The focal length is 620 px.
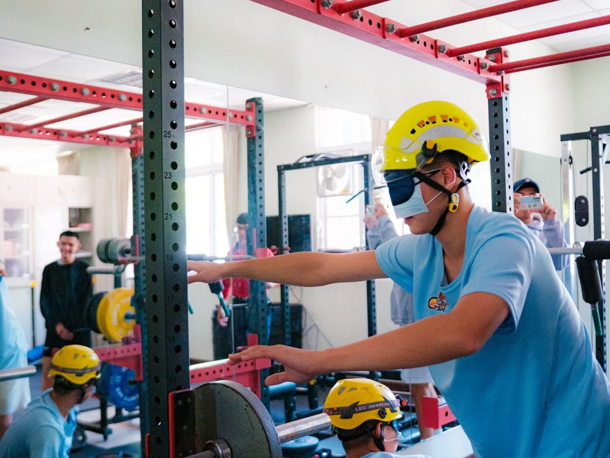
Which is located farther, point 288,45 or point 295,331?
point 295,331

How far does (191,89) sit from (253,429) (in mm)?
2502

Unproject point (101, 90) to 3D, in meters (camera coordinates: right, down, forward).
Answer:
(-1.05, -0.71, 3.36)

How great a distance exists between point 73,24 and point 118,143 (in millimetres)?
1444

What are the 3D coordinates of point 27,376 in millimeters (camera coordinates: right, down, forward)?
(-1071, 574, 2471)

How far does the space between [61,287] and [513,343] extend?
14.2 feet

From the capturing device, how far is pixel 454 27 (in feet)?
16.0

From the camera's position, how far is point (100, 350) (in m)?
4.31

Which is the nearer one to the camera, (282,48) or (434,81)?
(282,48)

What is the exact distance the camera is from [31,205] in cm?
435

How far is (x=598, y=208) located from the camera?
4086 millimetres

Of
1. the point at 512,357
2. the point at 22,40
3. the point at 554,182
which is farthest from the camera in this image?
the point at 554,182

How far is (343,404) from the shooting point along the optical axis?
1989 millimetres

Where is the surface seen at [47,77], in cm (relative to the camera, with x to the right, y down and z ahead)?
(-122, -72, 310)

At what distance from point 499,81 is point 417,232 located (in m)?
1.50

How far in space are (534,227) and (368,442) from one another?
274 cm

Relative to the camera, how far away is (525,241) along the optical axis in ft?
3.97

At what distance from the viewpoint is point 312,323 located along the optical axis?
5.07 meters

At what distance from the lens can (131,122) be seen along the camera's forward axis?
390cm

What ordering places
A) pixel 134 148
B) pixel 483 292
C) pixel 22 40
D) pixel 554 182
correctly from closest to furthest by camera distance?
pixel 483 292 < pixel 22 40 < pixel 134 148 < pixel 554 182

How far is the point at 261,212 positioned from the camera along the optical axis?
386cm

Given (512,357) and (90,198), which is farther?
(90,198)

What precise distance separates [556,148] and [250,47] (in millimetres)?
4231
